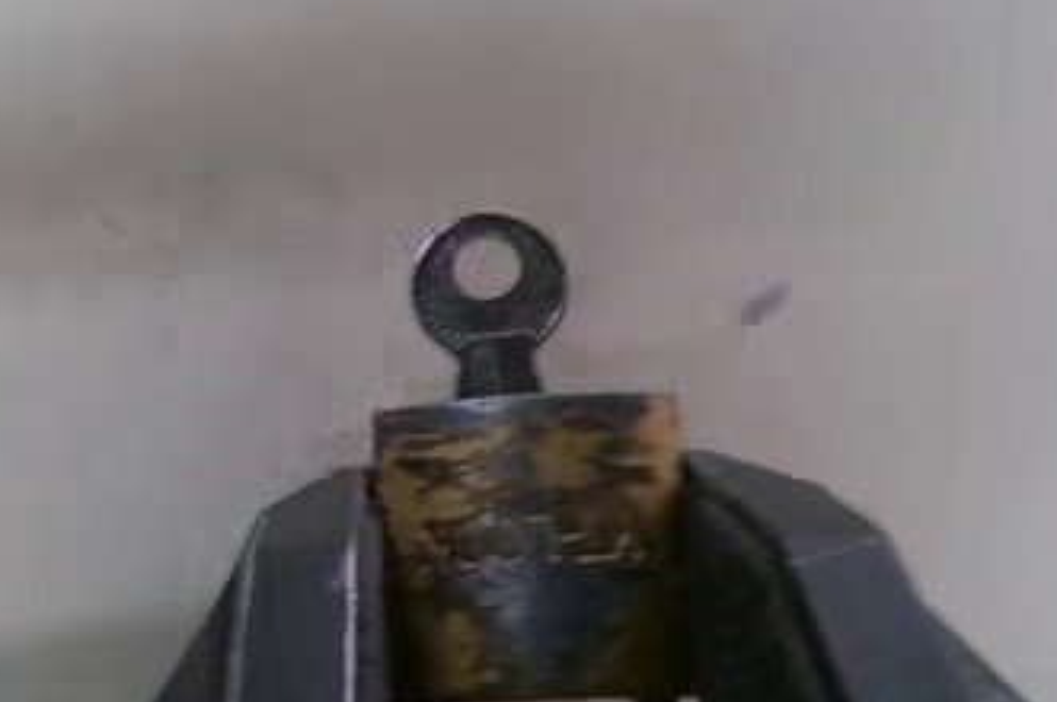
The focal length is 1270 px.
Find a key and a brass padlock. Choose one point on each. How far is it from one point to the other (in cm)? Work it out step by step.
Key: pixel (483, 295), depth: about 11.5 cm
Brass padlock: pixel (531, 547), depth: about 9.2 cm
Offset across the image: about 2.1 cm
Depth offset = 11.5 - 9.2 = 2.3 cm
Total distance = sqrt(offset across the image^2 + depth offset^2) = sqrt(2.1^2 + 2.3^2) = 3.1 cm
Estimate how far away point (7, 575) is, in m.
0.107
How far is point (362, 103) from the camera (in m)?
0.125
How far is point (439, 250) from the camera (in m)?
0.118
